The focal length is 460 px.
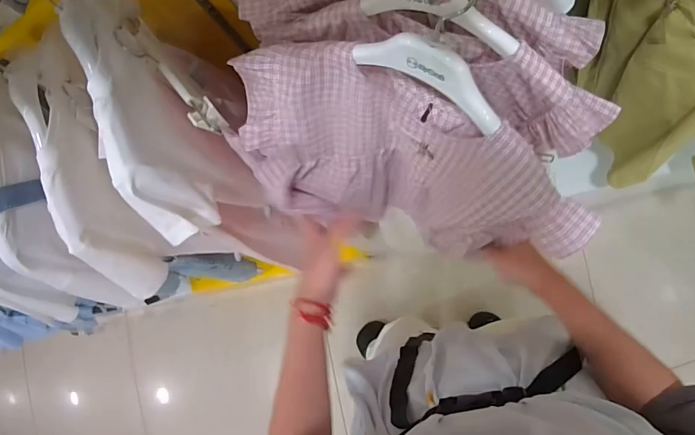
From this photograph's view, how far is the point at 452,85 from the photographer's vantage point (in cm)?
33.9

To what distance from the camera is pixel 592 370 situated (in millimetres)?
377

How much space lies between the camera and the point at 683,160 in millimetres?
1091

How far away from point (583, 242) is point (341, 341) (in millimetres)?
1037

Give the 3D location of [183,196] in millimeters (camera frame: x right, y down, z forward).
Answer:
(-177, -24, 471)

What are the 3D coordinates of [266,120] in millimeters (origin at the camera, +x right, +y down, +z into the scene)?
(-86, -100, 462)

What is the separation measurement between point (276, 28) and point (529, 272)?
0.36 meters

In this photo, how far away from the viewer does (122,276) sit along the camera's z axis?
1.632ft

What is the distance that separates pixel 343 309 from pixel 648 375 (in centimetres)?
102.5

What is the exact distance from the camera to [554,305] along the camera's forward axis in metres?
0.41

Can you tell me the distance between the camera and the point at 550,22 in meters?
0.39

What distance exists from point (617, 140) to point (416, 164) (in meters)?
0.49

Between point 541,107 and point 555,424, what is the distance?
12.09 inches

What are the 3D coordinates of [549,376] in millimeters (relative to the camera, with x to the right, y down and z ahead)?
(184, 147, 373)

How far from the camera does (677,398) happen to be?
27.9 centimetres

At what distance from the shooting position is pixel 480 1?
1.331 ft

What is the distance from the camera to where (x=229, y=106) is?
0.58 meters
